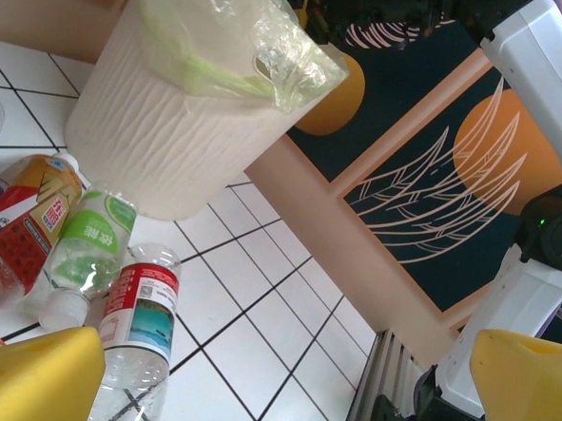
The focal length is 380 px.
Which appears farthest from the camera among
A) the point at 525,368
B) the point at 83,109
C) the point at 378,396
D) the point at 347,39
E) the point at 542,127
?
the point at 347,39

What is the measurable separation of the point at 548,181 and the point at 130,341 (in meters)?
0.706

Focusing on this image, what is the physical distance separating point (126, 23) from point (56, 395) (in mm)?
402

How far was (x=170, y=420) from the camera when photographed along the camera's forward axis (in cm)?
33.6

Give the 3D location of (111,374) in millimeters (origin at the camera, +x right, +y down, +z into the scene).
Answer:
(-140, 136, 310)

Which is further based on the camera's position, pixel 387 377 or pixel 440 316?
pixel 440 316

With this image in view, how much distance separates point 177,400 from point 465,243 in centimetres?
59.6

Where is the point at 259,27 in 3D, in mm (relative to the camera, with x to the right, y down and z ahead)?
(-19, -164, 334)

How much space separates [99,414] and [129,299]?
0.300ft

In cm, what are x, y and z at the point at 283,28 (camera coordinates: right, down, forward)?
(0.3, -16.6, 34.0)

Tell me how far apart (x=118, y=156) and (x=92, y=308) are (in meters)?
0.179

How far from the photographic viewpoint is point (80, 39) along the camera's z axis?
1.984ft

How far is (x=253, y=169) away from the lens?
863mm

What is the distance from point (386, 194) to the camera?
2.506ft

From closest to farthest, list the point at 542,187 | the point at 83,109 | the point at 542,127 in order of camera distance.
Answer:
the point at 542,127
the point at 83,109
the point at 542,187

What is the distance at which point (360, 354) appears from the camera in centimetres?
65.2

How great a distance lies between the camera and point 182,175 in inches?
17.79

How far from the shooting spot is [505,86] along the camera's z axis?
25.81 inches

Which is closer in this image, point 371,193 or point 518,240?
point 518,240

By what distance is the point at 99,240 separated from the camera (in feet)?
1.123

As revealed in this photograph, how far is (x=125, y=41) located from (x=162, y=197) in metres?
0.181

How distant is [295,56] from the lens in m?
0.354

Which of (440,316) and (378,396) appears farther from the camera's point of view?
(440,316)
